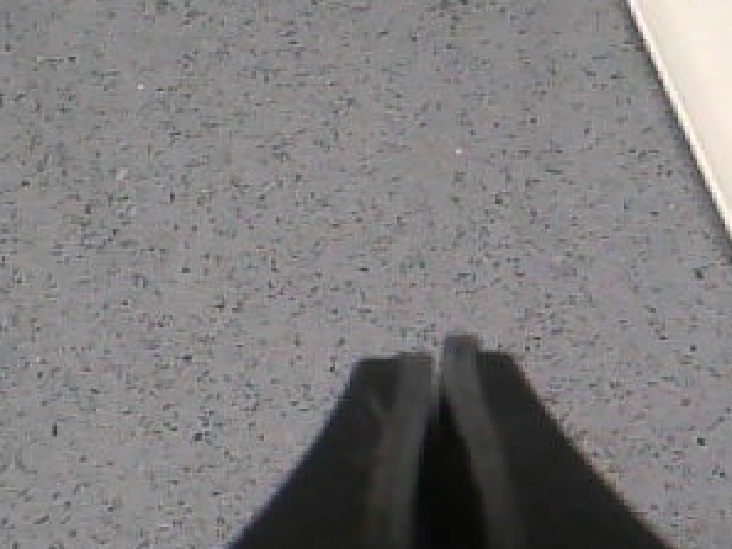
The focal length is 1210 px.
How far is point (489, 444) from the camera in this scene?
0.101 metres

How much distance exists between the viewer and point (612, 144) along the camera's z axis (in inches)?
17.45

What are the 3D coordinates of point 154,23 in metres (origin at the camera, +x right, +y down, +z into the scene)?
(-0.090, -0.106, 0.510)

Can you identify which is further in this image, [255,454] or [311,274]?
[311,274]

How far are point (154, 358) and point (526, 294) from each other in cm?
13.0

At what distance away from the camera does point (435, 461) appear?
114mm

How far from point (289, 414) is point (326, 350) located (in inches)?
1.00

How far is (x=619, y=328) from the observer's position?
1.328 ft

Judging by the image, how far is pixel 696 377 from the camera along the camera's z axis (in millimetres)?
391

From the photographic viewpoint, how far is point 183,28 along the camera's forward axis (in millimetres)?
507

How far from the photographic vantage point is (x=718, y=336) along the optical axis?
39.8 cm

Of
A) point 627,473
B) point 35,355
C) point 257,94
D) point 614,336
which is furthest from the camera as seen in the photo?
point 257,94

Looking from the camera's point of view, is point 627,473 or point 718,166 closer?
point 627,473

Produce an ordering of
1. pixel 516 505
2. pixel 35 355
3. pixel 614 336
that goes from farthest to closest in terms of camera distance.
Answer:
1. pixel 35 355
2. pixel 614 336
3. pixel 516 505

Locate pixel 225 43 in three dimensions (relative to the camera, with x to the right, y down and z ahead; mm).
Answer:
(-58, -96, 499)

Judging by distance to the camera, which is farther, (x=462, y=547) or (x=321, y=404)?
(x=321, y=404)

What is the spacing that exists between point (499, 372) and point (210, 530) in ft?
0.946

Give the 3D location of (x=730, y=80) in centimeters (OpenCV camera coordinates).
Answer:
(13.9, -7.4, 44.8)

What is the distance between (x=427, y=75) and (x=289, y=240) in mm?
90

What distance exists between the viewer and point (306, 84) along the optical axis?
0.481 m

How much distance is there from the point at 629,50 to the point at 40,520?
27.2cm

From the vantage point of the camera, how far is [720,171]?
0.428 m
